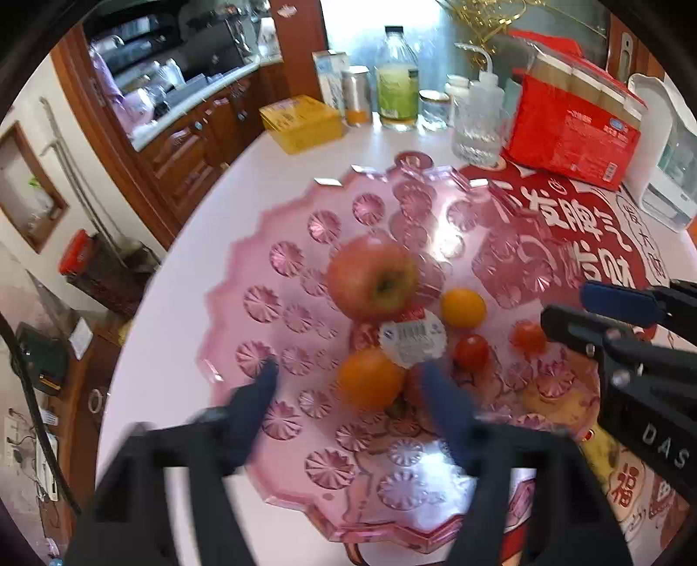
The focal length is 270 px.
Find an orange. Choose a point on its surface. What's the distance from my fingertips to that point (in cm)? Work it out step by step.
Where the fingertips would meet: at (346, 365), depth ≈ 13.1 cm
Orange: at (369, 378), depth ≈ 15.7 cm
Ahead = object depth - fingertip depth = 15.7 - 13.1 = 2.6 cm
Right of the fingertips ≈ 1.4 cm
Down from the fingertips ≈ 1.5 cm
Total distance = √(ahead² + right² + down²) = √(2.6² + 1.4² + 1.5²) = 3.3 cm
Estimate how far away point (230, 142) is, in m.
1.28
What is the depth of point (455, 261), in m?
0.22
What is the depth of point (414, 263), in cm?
18.1
